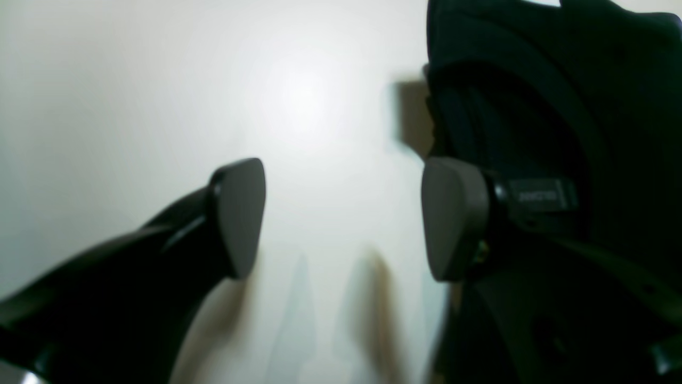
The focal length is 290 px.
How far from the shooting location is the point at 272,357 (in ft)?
0.504

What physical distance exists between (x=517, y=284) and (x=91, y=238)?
0.633 ft

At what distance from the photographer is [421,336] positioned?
168 mm

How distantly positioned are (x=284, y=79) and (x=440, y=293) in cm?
16.2

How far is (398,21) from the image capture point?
201 mm

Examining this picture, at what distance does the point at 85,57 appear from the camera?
16.5 centimetres

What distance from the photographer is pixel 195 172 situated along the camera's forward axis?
0.536ft

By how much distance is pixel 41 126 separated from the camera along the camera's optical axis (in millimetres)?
156

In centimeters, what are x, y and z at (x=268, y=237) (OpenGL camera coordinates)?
(-4.4, -2.4, -16.4)

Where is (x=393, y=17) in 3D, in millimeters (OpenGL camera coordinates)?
(33, 124, -201)

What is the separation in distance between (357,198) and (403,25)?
127 mm

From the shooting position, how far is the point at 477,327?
0.163m

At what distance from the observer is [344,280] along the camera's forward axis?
166 millimetres

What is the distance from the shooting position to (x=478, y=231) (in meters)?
0.074

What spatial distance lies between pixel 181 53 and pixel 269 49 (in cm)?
5.2

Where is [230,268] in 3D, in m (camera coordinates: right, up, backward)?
(-0.034, -0.021, -0.084)

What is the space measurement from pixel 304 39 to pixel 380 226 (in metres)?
0.130

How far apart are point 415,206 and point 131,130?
17.0 centimetres
